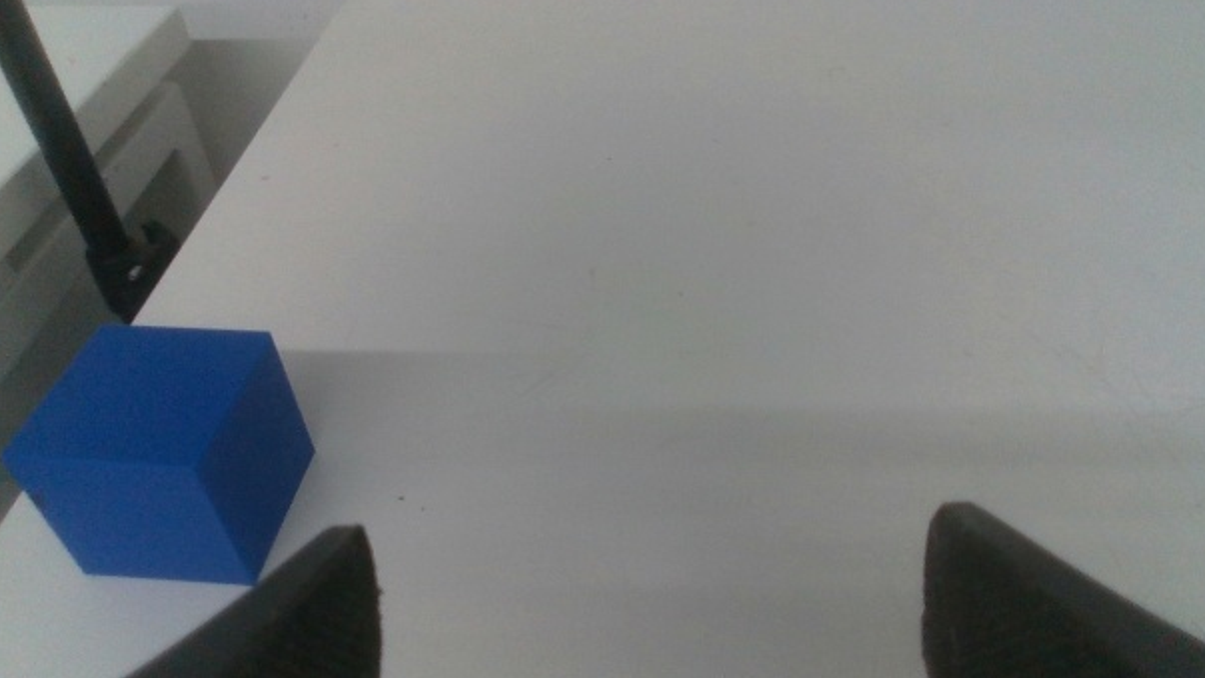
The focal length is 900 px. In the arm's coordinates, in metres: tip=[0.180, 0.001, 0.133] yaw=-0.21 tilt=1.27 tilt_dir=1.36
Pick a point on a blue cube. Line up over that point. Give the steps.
Blue cube: pixel (160, 451)
Where the gripper would land: below the image
Offset right in the image ≈ -0.114 m
Offset up in the image ≈ 0.079 m
Image right, in the arm's axes = (cos(yaw), sin(yaw)) = (cos(-0.21), sin(-0.21)) = (0.978, -0.208)
Image up, in the arm's axes = (-sin(yaw), cos(yaw)) = (0.208, 0.978)
Move = offset right × image right + offset up × image up = -0.114 × (0.978, -0.208) + 0.079 × (0.208, 0.978) = (-0.095, 0.101) m
Target = tip + move = (0.180, 0.001) + (-0.095, 0.101) = (0.085, 0.102) m
Distance to move = √((-0.095)² + 0.101²) = 0.139 m
Lined up before the move (within 0.02 m)? 0.139 ≥ 0.02, so no
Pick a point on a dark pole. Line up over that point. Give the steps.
Dark pole: pixel (130, 261)
Where the gripper would land: below the image
Offset right in the image ≈ -0.234 m
Offset up in the image ≈ 0.286 m
Image right, in the arm's axes = (cos(yaw), sin(yaw)) = (cos(-0.21), sin(-0.21)) = (0.978, -0.208)
Image up, in the arm's axes = (-sin(yaw), cos(yaw)) = (0.208, 0.978)
Move = offset right × image right + offset up × image up = -0.234 × (0.978, -0.208) + 0.286 × (0.208, 0.978) = (-0.169, 0.328) m
Target = tip + move = (0.180, 0.001) + (-0.169, 0.328) = (0.011, 0.329) m
Distance to move = √((-0.169)² + 0.328²) = 0.369 m
Lined up before the move (within 0.02 m)? 0.369 ≥ 0.02, so no
